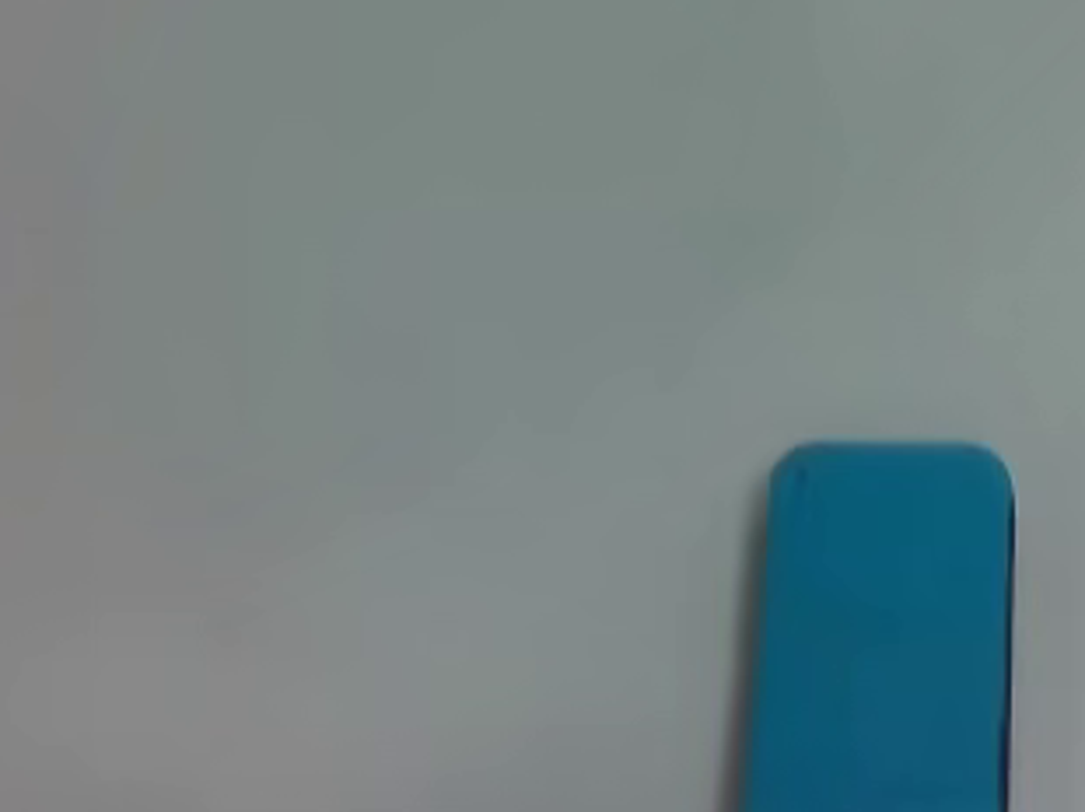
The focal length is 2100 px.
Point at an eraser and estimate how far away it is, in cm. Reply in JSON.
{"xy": [873, 743], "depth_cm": 42.3}
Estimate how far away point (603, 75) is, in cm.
57.5
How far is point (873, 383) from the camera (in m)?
0.494
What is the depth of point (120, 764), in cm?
46.0
